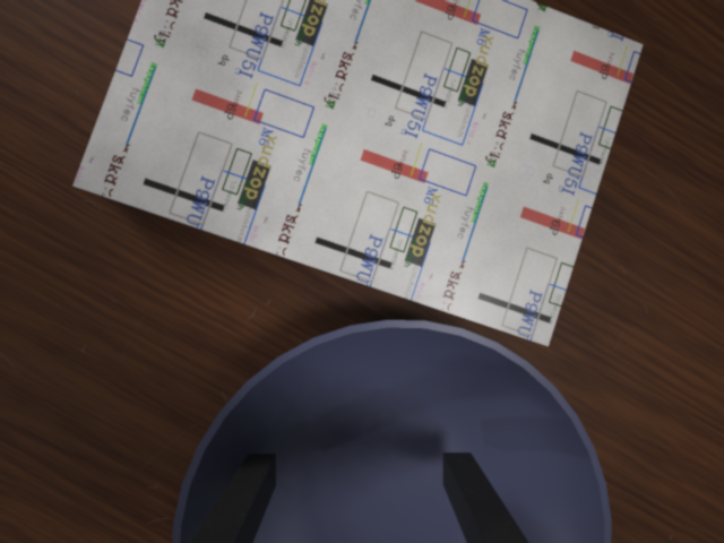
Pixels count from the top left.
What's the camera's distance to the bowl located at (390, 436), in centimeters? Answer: Approx. 16.7 centimeters
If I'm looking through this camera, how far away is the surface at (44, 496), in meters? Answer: Approx. 0.161 meters
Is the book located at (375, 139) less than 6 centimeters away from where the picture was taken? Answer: No
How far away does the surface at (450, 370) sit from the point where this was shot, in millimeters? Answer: Approx. 158 millimeters
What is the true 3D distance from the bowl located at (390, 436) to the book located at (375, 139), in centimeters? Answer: Approx. 14.1 centimeters
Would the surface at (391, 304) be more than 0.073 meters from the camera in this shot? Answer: Yes
